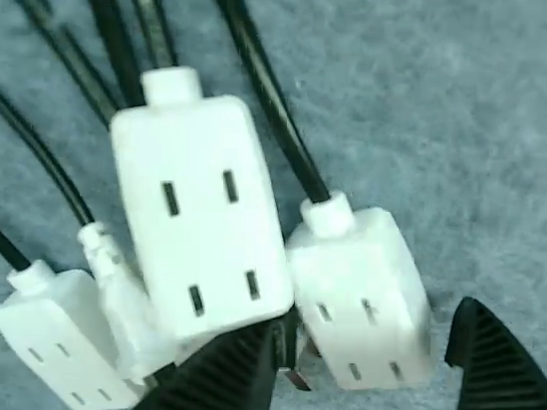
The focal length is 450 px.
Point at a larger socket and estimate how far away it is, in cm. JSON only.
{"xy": [198, 223], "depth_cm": 9.6}
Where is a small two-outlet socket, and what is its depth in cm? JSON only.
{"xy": [364, 287], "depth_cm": 10.8}
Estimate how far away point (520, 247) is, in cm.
12.0
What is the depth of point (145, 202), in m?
0.093
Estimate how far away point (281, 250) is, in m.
0.102
